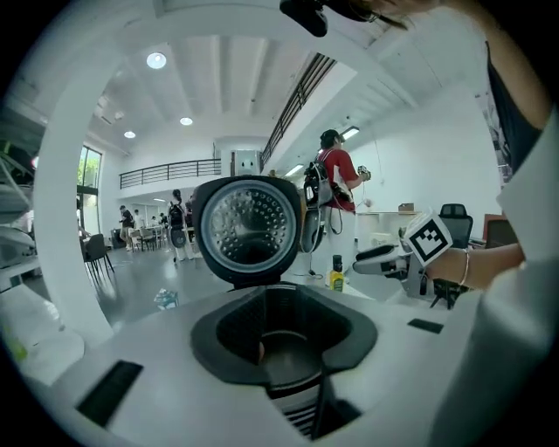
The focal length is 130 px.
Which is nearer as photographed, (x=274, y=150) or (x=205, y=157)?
(x=274, y=150)

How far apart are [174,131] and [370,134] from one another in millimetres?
7109

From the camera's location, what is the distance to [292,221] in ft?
1.12

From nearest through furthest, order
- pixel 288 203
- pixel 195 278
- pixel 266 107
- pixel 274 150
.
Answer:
pixel 288 203 < pixel 195 278 < pixel 274 150 < pixel 266 107

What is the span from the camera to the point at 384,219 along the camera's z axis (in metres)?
2.00

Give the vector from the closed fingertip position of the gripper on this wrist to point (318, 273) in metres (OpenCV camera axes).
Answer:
(0.541, 0.667, 1.622)

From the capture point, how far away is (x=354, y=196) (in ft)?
9.03

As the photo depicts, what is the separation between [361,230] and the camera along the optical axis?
84.80 inches

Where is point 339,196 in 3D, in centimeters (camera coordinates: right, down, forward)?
(53.6, -22.8, 110.1)

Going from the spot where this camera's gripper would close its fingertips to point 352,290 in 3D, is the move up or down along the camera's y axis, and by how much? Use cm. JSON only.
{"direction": "down", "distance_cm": 26.4}

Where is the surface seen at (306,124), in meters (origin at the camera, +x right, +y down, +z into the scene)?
(0.483, -1.763, 2.014)

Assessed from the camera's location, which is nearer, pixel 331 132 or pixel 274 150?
pixel 331 132

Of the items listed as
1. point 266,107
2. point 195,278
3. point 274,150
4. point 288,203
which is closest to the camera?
point 288,203

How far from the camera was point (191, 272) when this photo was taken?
6.146 feet

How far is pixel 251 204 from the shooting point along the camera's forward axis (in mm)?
308

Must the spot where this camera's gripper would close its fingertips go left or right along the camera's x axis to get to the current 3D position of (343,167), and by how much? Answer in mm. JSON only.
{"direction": "right", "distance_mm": 551}

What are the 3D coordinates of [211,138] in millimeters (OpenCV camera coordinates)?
(-3044, -3813, 4974)

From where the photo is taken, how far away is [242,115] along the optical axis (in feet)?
16.50

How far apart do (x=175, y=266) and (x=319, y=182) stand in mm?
2823

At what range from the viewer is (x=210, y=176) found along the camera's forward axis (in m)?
5.16

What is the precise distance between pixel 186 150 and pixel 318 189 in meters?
6.36

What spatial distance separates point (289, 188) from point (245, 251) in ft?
0.63

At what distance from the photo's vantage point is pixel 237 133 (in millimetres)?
5295

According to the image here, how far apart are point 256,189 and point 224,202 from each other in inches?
3.19

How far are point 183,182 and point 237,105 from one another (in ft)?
13.51

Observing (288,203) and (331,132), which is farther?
(331,132)

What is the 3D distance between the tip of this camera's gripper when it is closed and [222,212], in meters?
0.24
